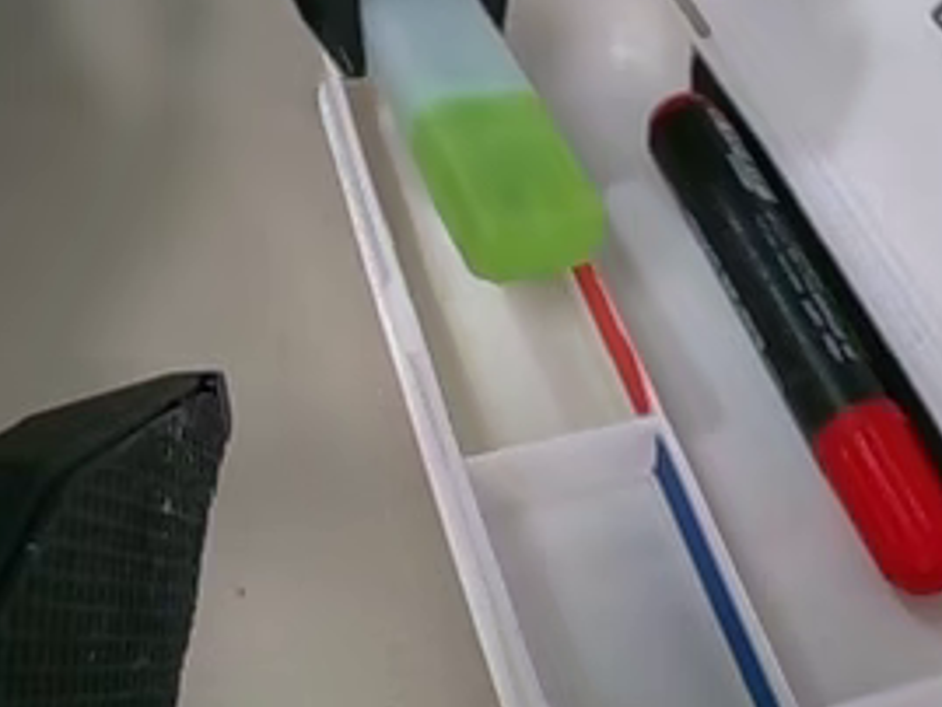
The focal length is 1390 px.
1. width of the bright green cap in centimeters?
2.7
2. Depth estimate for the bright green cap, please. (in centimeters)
26.0
